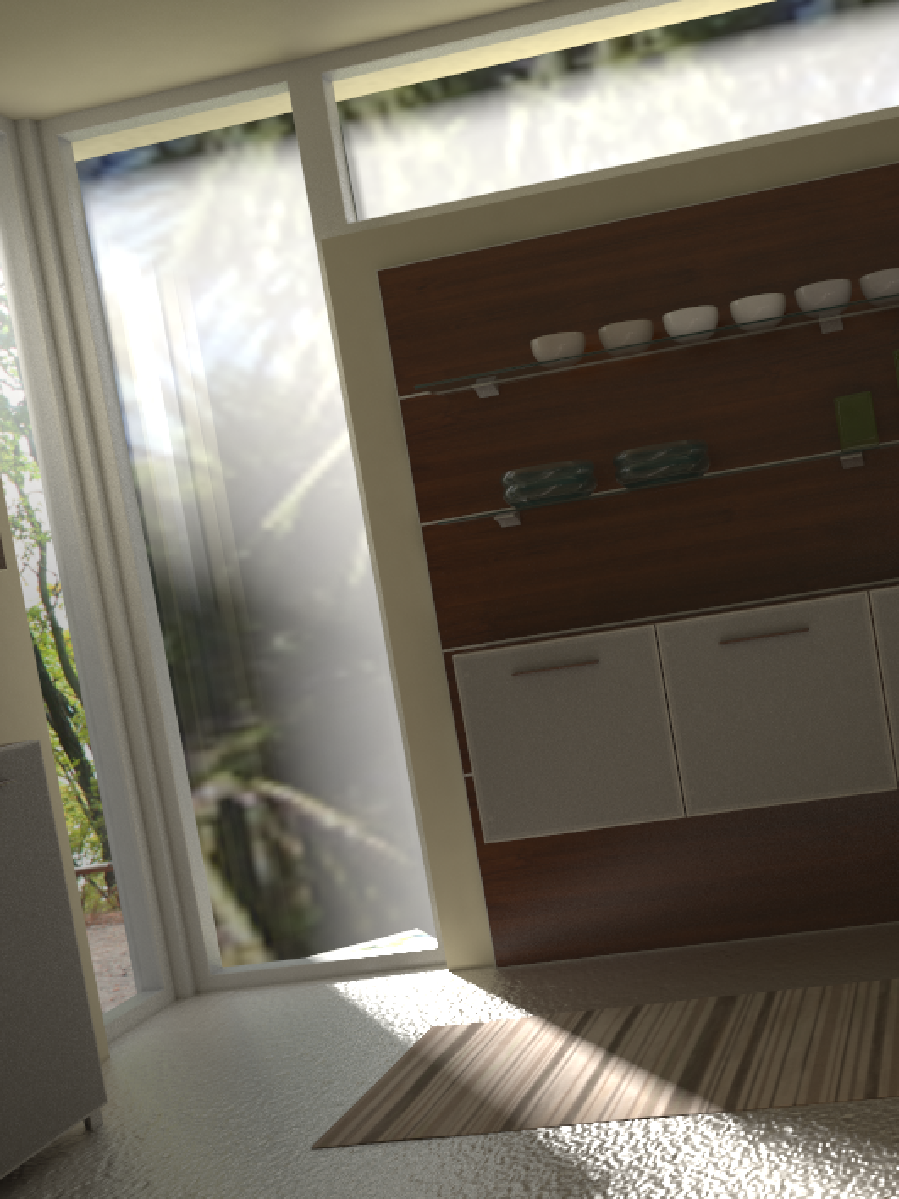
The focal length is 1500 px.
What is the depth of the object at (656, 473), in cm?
445.8
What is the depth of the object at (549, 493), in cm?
451.7
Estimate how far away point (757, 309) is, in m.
4.35
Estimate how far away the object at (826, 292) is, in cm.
434.3
